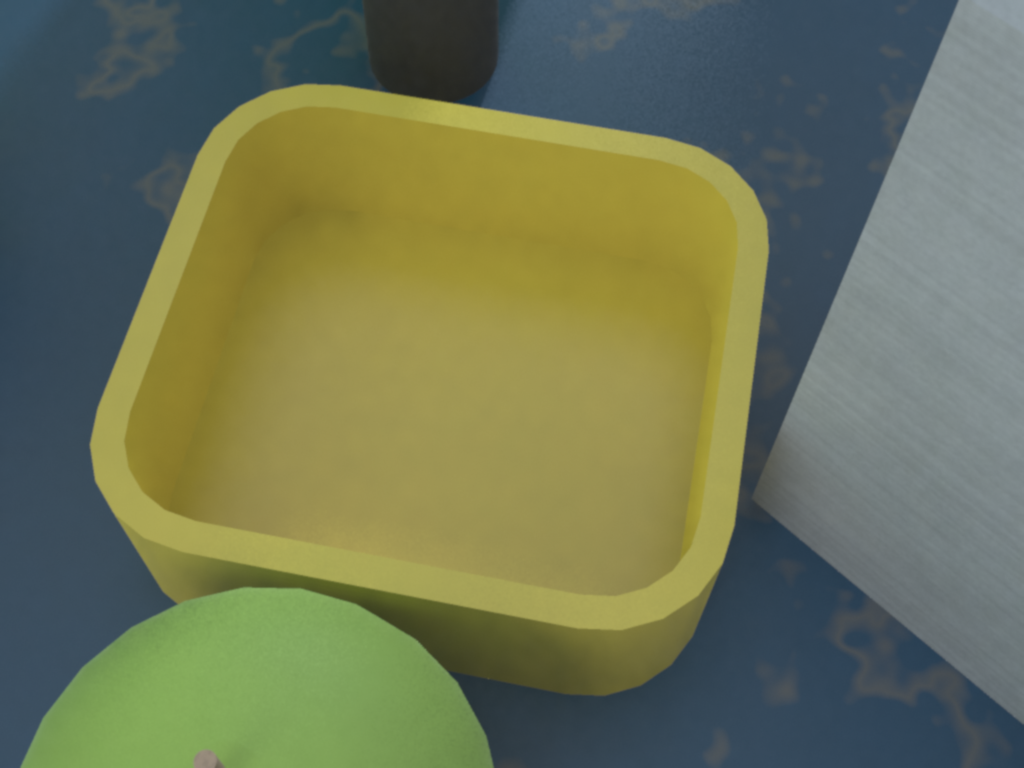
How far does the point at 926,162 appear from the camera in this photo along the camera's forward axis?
147 mm

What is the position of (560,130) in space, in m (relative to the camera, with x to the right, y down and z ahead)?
(0.008, -0.044, 0.231)

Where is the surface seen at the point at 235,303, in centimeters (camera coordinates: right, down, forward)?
(-5.1, -1.5, 24.7)

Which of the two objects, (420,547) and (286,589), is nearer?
(286,589)

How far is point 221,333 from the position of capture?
24.2 centimetres

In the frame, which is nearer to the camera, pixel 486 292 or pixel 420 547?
pixel 420 547

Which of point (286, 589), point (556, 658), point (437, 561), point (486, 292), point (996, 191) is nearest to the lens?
point (996, 191)

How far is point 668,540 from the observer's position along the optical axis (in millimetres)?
227

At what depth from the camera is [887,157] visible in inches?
10.67

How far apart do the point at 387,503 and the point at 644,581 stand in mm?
46

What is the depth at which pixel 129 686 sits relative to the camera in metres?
0.16

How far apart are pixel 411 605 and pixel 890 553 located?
0.252 ft

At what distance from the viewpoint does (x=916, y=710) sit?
0.22 metres

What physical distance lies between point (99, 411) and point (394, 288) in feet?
0.22

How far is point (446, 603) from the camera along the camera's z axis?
0.19 metres

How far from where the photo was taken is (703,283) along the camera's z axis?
247 mm

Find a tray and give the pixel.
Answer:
[446,379]

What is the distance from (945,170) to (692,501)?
0.09 metres
